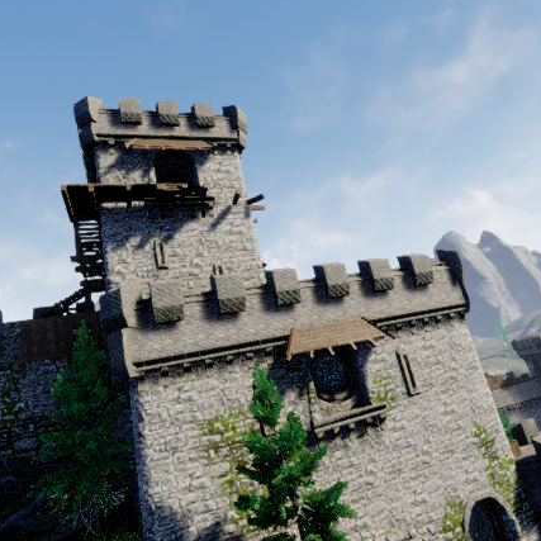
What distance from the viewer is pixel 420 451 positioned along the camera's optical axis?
2111 centimetres

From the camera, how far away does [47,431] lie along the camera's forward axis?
28.4 metres

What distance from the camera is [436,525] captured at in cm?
2005

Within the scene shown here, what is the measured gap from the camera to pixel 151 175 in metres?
28.0

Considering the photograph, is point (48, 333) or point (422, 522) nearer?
point (422, 522)

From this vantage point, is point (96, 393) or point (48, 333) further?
point (48, 333)

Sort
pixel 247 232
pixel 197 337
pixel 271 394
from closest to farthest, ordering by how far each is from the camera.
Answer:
pixel 271 394 < pixel 197 337 < pixel 247 232

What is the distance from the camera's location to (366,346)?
22.3m

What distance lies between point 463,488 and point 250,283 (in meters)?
17.0

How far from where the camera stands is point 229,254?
27.9 m

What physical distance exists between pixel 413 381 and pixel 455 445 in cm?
401

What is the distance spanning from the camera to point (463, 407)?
74.6 feet

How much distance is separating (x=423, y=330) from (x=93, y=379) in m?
19.9

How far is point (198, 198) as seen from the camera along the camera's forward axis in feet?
92.1

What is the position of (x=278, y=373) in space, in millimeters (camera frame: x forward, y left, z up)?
(20439, -451, -5112)

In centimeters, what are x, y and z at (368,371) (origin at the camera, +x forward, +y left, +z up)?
(2183, -536, -549)

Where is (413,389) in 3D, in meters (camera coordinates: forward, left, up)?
(22.09, -7.98, -6.58)

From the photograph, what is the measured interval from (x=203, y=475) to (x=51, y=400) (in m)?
16.2

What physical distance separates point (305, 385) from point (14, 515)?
17.7 metres

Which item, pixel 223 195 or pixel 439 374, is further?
pixel 223 195

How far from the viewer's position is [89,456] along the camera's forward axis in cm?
2409

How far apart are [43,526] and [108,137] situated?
23257mm

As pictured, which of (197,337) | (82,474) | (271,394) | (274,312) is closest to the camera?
(271,394)
